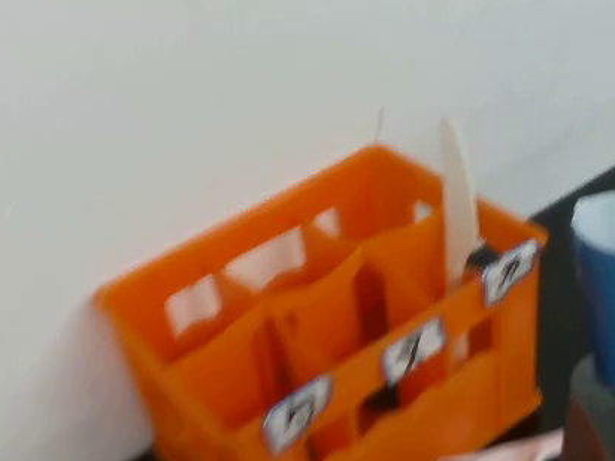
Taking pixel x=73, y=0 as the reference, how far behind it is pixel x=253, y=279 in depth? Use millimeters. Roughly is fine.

140mm.

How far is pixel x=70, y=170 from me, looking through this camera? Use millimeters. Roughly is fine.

440mm.

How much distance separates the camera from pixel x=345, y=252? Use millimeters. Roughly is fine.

532mm.

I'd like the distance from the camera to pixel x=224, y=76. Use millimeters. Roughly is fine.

472mm.

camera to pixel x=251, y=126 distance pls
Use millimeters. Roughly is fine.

497mm.

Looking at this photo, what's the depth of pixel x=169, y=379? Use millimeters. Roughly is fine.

437mm.

